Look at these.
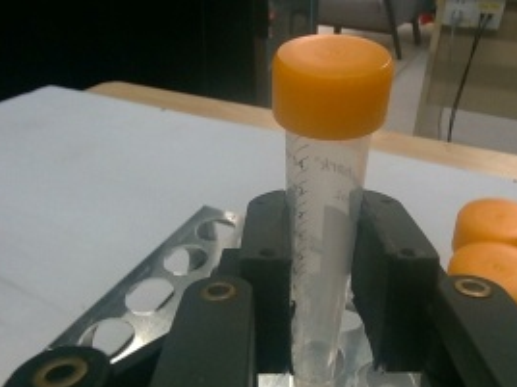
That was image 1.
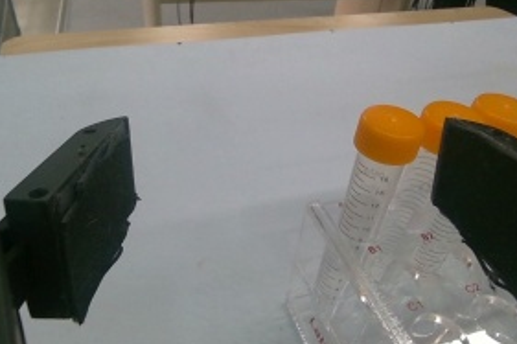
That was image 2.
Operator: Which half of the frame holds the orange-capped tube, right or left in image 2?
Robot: right
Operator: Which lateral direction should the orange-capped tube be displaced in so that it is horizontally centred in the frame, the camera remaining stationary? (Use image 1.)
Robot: left
